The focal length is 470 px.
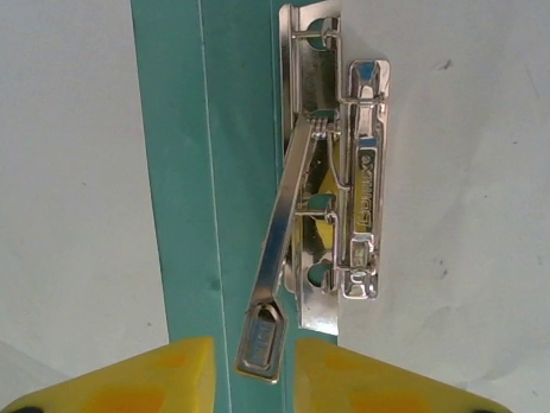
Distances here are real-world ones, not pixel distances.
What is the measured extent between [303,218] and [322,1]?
0.197ft

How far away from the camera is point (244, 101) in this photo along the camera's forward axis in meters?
0.131

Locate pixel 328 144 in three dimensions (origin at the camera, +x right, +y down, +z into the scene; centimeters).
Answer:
(1.5, -1.7, 12.9)

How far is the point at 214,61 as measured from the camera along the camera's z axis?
12.8 centimetres

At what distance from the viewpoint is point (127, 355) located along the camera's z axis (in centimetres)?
16.2

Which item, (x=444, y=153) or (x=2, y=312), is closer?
(x=444, y=153)

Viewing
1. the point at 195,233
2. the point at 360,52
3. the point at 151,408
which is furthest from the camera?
the point at 195,233

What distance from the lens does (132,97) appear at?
134 millimetres

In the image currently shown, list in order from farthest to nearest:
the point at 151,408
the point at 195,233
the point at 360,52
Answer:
the point at 195,233 > the point at 360,52 > the point at 151,408

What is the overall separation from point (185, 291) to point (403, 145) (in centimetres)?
8.1

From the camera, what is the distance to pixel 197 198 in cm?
14.1

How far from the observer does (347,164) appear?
12.9 cm

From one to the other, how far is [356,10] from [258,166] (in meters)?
0.050

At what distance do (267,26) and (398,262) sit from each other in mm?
78

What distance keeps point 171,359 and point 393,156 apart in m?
0.084

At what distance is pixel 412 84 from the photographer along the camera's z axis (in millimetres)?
126

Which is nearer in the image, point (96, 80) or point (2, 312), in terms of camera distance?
point (96, 80)

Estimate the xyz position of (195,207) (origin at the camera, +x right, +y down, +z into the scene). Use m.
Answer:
(-0.024, 0.000, 0.142)

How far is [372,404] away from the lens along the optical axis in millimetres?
72

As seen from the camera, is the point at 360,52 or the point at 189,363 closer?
the point at 189,363

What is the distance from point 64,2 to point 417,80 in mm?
101

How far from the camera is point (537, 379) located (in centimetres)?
15.0

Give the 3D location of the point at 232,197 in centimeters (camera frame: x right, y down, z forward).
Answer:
(-1.3, -0.3, 14.0)
